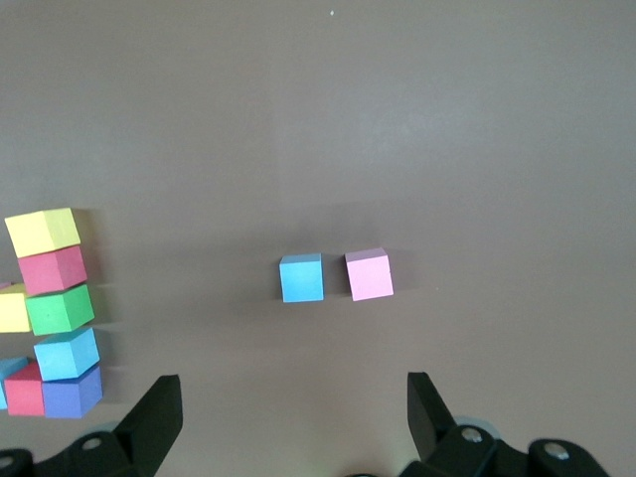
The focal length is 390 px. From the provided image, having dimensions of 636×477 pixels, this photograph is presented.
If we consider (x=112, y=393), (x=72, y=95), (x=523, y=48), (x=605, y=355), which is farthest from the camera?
(x=112, y=393)

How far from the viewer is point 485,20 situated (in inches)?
21.68

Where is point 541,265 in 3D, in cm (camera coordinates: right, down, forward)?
(35.2, 4.1, 61.0)

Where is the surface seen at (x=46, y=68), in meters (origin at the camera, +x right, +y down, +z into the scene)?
(-0.423, -0.265, 0.587)

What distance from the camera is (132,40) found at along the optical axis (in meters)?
0.575

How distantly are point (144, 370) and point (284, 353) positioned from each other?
9.87 inches

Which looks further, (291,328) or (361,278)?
(291,328)

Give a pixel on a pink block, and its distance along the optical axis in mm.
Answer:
(369, 273), 565 mm

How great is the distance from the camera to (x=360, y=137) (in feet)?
1.928

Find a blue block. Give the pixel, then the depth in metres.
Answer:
(301, 277), 0.570 metres

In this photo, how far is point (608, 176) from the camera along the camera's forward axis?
58.2cm

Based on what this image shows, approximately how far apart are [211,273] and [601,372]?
671 mm

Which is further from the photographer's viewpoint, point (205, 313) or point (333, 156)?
point (205, 313)

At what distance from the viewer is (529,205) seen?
595mm

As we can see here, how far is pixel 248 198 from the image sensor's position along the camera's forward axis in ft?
2.001

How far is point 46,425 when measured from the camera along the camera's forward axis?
69.8 centimetres

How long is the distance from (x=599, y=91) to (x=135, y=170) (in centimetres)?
71.6

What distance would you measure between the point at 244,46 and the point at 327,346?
1.611 ft

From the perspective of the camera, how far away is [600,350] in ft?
2.067
